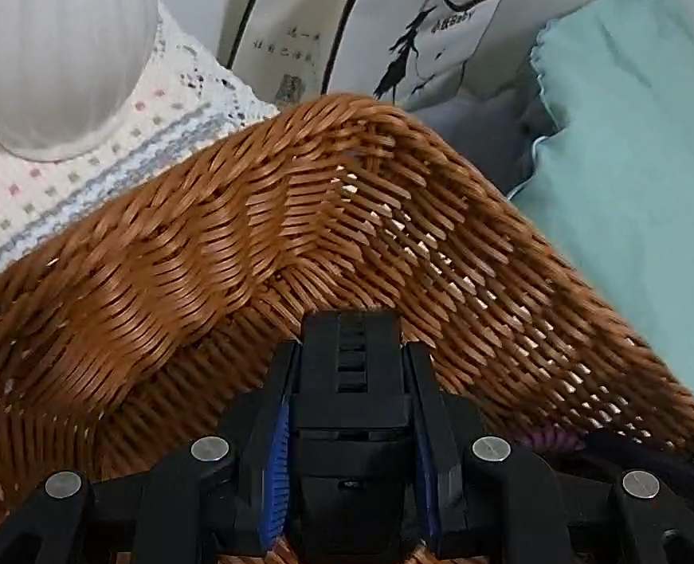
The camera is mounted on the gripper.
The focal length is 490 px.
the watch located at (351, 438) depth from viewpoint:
9.5cm
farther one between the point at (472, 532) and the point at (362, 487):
The point at (362, 487)
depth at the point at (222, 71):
24.1cm
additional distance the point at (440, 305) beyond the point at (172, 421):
3.3cm
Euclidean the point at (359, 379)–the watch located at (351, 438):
1.5cm
